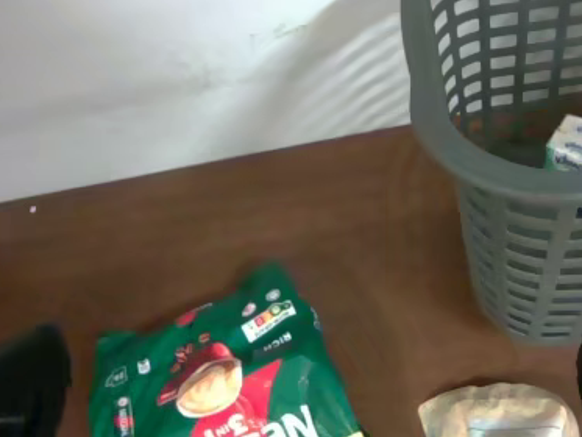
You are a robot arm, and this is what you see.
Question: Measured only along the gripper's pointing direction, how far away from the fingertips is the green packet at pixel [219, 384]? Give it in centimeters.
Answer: 21.4 cm

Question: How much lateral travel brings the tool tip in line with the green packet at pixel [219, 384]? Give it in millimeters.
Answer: Left by 93 mm

